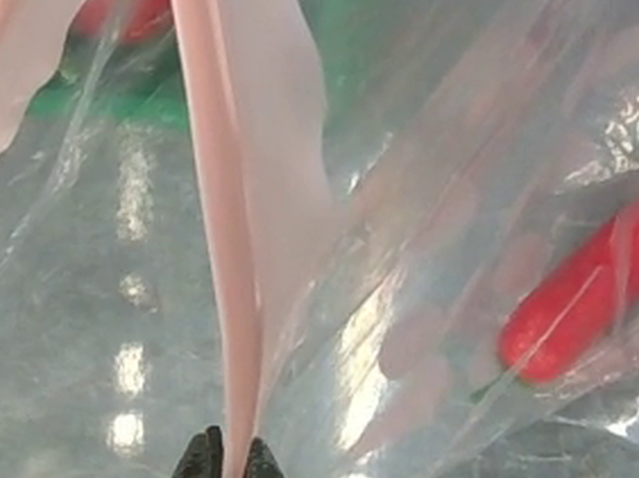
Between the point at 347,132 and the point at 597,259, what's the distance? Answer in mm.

roughly 111 millimeters

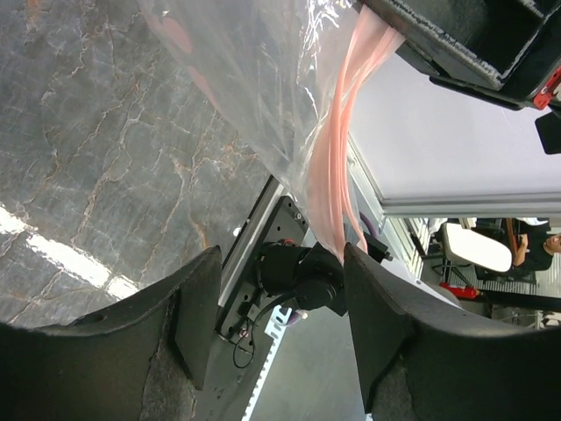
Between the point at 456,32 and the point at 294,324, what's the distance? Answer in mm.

roughly 440 millimeters

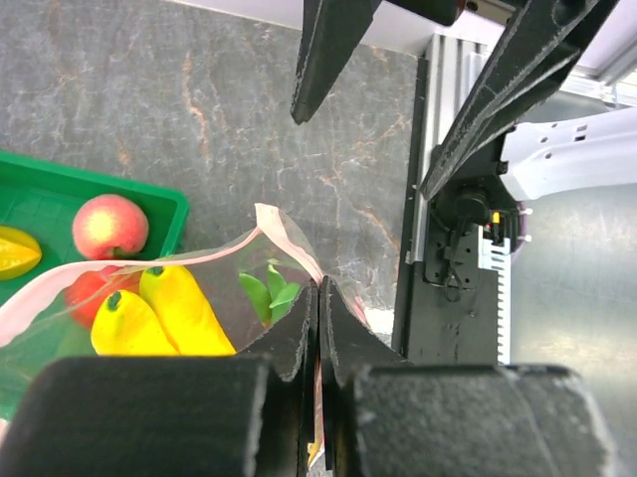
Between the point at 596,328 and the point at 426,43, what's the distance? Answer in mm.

roughly 493 millimeters

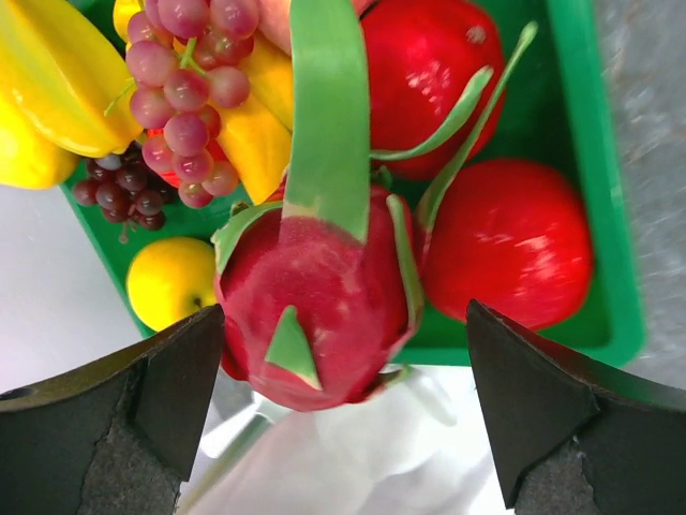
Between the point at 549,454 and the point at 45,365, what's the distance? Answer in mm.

roughly 455 millimeters

